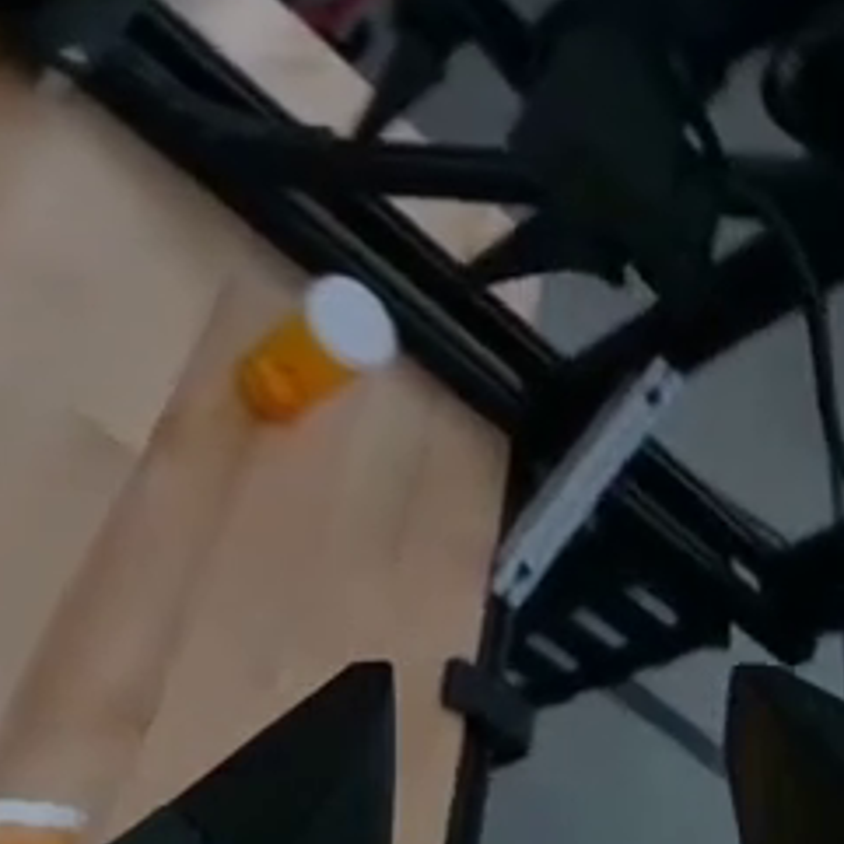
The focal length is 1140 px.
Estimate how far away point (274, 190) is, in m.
0.58
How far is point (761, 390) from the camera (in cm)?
335.7
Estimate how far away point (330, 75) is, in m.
0.70
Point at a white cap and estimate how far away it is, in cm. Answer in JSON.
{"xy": [344, 316], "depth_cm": 51.1}
